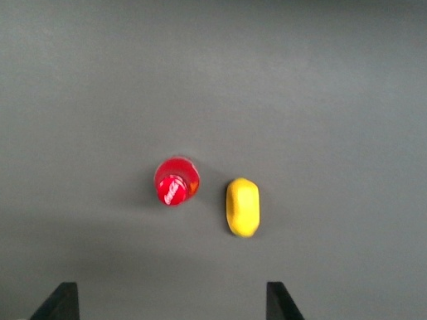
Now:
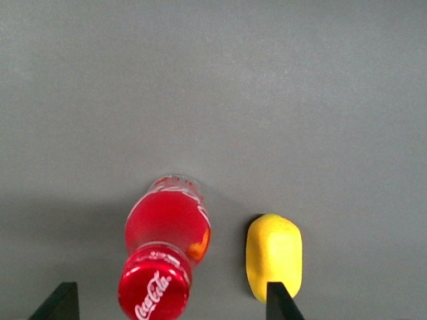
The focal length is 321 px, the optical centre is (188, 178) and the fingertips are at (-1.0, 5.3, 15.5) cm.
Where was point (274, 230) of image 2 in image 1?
[241, 186]
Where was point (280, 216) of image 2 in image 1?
[246, 179]
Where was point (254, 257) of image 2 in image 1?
[230, 205]
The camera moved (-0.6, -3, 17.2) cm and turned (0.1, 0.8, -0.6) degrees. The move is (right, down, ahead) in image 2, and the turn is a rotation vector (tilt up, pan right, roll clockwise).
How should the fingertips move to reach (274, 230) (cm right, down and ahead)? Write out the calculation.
Same point in image 1: (241, 186)
Lens distortion: small
With the camera's turn undone = (241, 186) rotated by (-0.1, -0.8, 0.6) degrees = (236, 187)
Disparity in y = 187 - 230 = -43 px
Pixels from centre = 187 - 178 = 9 px
Depth = (focal length * move down - pixels from centre * move ahead) / disparity = (321 * (-3) - 9 * 17.2) / (-43) = (-963 - 154.8) / (-43) = -1117.8 / (-43) = 26.0 cm
Right of the camera = (x - centre x) * depth / focal length = (274 - 188) * 26.0 / 321 = 7.0 cm
Down from the camera = (y - centre y) * depth / focal length = (230 - 178) * 26.0 / 321 = 4.2 cm
Offset = (right, down, depth) - fingertips = (7.0, 4.2, 26.0) - (-1.0, 5.3, 15.5) = (8.0, -1.1, 10.5) cm
Is that point where the fingertips would close? no
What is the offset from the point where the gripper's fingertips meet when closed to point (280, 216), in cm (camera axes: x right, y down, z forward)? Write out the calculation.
Same point in image 1: (246, 179)
Lens distortion: small
With the camera's turn undone = (246, 179) rotated by (-0.1, -0.8, 0.6) degrees = (241, 180)
Disparity in x = 241 - 280 = -39 px
Pixels from centre = 241 - 188 = 53 px
Depth = (focal length * move right - pixels from centre * move ahead) / disparity = (321 * (-0.6) - 53 * 17.2) / (-39) = (-192.6 - 911.6) / (-39) = -1104.2 / (-39) = 28.3 cm
Right of the camera = (x - centre x) * depth / focal length = (280 - 188) * 28.3 / 321 = 8.1 cm
Down from the camera = (y - centre y) * depth / focal length = (216 - 178) * 28.3 / 321 = 3.4 cm
Offset = (right, down, depth) - fingertips = (8.1, 3.4, 28.3) - (-1.0, 5.3, 15.5) = (9.1, -1.9, 12.8) cm
Is that point where the fingertips would close? no
